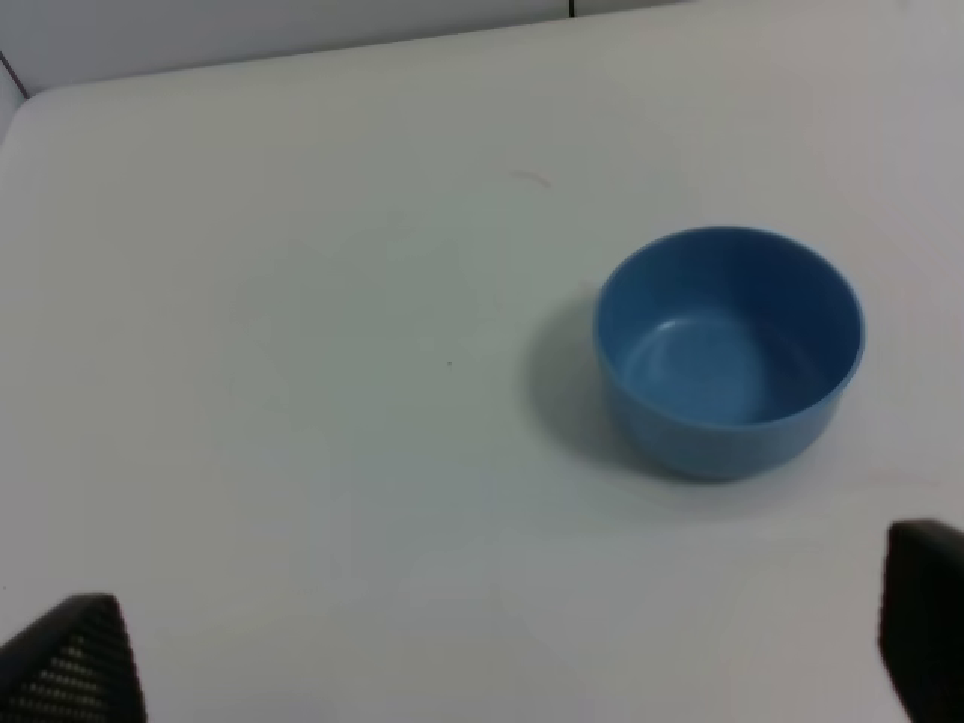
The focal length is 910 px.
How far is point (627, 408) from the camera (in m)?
0.399
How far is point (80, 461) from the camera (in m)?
0.466
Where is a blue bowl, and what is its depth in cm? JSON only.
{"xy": [731, 327], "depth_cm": 46.7}
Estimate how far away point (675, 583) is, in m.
0.392
